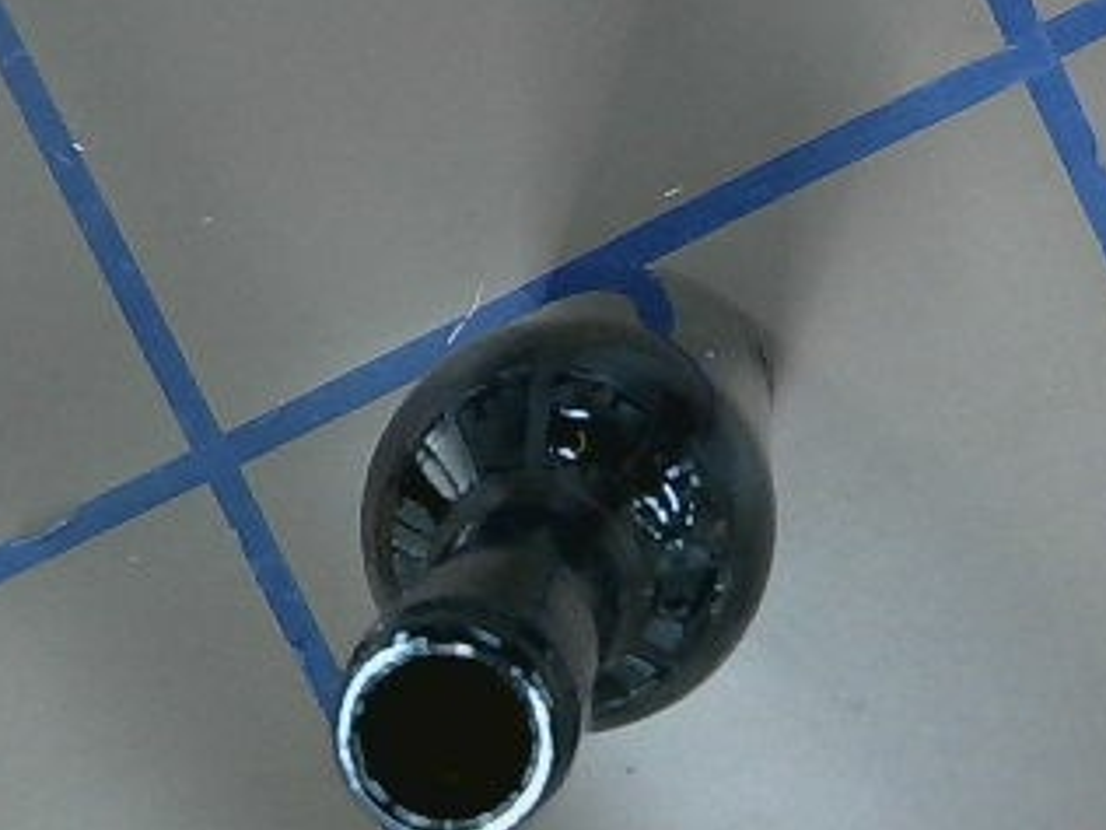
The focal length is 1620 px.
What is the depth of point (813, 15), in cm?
40.7
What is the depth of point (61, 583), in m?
0.455
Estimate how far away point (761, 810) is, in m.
0.436
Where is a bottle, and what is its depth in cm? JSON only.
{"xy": [565, 618], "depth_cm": 20.1}
